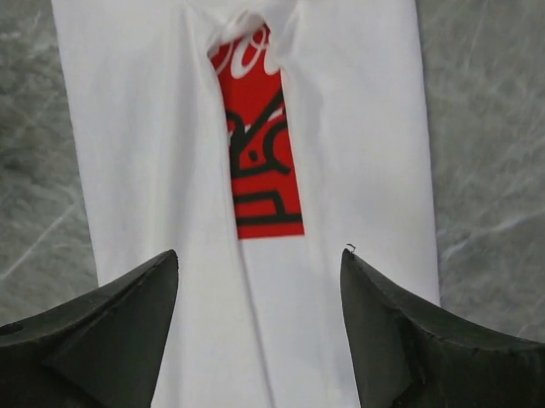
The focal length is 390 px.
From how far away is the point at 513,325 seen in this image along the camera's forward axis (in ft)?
0.92

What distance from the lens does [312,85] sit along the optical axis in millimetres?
282

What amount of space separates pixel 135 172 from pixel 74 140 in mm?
57

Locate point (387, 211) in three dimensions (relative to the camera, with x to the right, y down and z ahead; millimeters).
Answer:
(84, 6, 285)

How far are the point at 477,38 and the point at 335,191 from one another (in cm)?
14.1

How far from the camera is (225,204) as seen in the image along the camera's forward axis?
30.0 centimetres

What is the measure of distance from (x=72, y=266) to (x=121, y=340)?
265 millimetres

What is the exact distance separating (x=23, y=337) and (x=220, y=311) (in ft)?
0.82

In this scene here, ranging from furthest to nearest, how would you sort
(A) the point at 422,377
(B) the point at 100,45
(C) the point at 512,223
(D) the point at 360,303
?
(B) the point at 100,45, (C) the point at 512,223, (D) the point at 360,303, (A) the point at 422,377

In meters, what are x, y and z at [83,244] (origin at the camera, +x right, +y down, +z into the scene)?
(-0.157, 0.034, 0.319)

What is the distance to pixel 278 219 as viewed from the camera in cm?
29.5

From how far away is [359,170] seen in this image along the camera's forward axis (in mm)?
284

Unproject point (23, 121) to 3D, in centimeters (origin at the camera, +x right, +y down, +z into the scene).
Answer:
(-20.4, -6.8, 31.5)

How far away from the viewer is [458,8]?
10.41 inches

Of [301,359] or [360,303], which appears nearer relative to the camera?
[360,303]

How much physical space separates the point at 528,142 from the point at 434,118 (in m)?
0.07

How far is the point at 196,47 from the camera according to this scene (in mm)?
290

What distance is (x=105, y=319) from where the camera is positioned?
8.4 cm

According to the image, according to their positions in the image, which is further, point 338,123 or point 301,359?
point 301,359

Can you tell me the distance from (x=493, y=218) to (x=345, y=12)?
0.590 feet

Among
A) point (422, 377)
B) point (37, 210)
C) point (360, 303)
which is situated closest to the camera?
point (422, 377)

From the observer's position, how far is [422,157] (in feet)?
0.91

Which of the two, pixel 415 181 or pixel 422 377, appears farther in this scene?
pixel 415 181
